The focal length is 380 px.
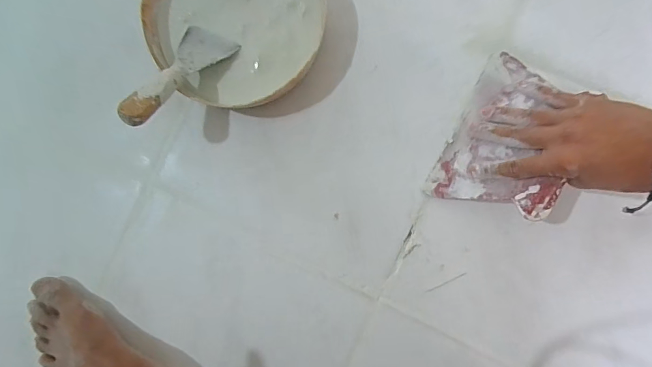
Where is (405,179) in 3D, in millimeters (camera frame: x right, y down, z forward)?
(89, -4, 433)

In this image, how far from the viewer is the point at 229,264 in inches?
17.52

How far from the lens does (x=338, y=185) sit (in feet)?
1.44

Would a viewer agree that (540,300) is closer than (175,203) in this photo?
Yes

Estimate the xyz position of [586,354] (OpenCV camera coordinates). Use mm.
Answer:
(276, 180, 406)

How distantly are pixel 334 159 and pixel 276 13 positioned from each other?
18.0 centimetres

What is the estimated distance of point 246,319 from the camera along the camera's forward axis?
44.0 cm

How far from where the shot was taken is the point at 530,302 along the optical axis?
41.6 centimetres

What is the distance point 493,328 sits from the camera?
418 millimetres

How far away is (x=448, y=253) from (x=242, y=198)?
0.788 ft

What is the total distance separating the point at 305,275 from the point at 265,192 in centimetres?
10.5

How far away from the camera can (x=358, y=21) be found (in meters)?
0.44

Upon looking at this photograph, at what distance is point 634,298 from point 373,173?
298 millimetres

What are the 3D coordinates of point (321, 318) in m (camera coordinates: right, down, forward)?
(-0.006, 0.152, 0.434)

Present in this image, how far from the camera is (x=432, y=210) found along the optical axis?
42.2 centimetres

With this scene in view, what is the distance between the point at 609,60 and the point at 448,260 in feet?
0.91

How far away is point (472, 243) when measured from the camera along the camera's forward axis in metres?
0.42

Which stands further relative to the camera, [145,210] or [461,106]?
[145,210]

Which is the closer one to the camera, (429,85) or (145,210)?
(429,85)

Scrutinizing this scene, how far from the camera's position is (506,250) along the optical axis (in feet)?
1.37

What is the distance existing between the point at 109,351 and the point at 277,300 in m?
0.19
